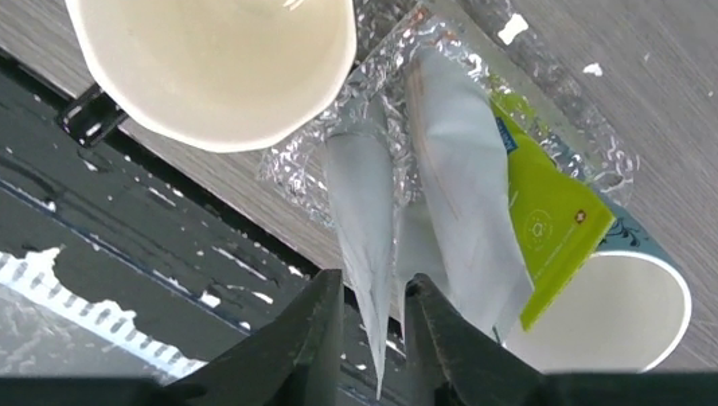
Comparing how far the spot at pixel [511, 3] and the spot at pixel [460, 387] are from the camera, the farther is the spot at pixel [511, 3].
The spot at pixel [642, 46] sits 29.2 centimeters from the camera.
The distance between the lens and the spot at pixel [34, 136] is 31.6 centimeters.
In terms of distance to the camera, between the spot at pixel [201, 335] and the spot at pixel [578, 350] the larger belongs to the spot at pixel [201, 335].
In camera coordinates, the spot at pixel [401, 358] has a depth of 40.1 centimeters.
